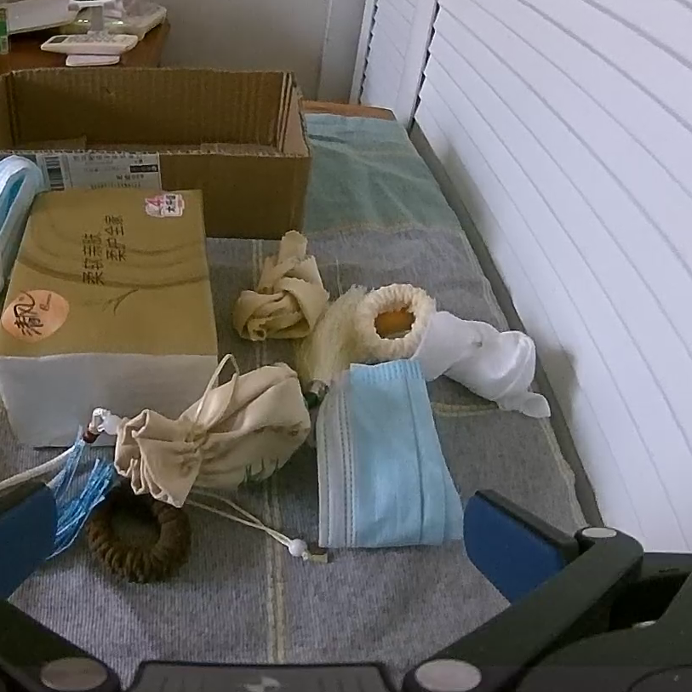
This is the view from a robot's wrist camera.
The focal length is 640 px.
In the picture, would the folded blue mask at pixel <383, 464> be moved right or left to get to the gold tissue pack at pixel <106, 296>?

left

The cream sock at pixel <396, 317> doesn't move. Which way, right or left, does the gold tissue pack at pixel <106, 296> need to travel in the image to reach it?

right

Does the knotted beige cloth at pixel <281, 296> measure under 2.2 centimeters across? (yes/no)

No

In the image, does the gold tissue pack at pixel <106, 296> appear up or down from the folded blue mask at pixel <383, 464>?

up

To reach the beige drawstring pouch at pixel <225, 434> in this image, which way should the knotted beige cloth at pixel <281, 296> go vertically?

down

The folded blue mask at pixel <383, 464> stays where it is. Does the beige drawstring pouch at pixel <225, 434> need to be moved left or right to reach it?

right

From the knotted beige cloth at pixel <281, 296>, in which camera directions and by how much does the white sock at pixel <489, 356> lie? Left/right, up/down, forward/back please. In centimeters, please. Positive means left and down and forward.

-10.5, 3.1, -2.1

